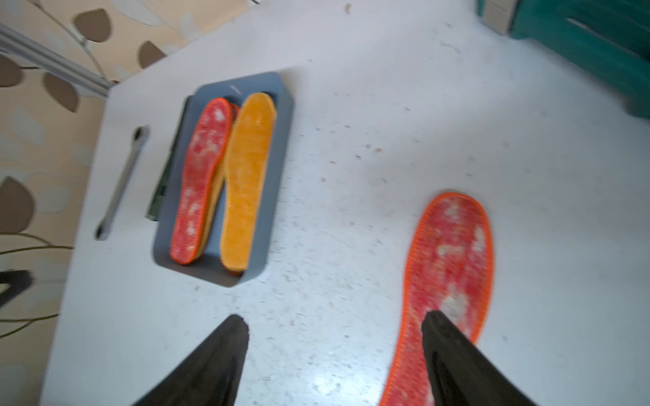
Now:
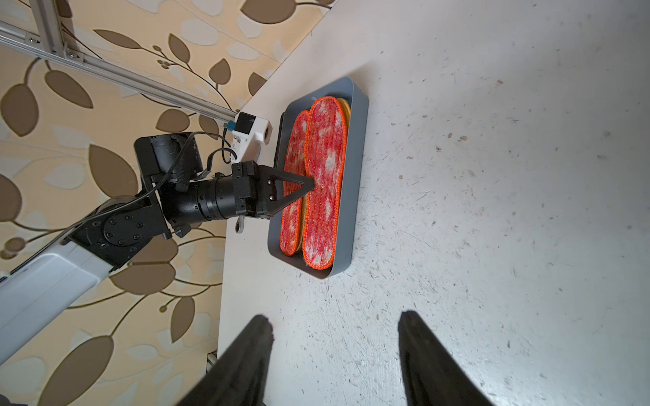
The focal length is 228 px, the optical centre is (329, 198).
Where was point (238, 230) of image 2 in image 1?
[99, 237]
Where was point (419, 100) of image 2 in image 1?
[343, 112]
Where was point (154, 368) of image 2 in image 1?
out of view
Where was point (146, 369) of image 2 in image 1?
out of view
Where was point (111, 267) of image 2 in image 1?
moved
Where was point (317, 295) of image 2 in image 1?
[218, 310]
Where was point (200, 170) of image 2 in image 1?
moved
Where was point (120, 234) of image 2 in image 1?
moved
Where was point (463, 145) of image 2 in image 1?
[379, 156]
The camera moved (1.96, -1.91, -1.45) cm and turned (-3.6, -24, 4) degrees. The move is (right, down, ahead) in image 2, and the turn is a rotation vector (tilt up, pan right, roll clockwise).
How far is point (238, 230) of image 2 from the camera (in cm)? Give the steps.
Same point in image 1: (99, 237)
Lens distortion: small
Without the rotation = (99, 237) rotated by (3.6, 24, -4) degrees = (243, 224)
Disparity in y = 224 - 230 = -6 px, too small to triangulate
Depth by eye ~ 59.9 cm
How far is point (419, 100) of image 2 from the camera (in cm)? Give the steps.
Same point in image 1: (343, 112)
Lens distortion: small, but non-square pixels can throw off triangulation
Depth by eye ~ 27.3 cm
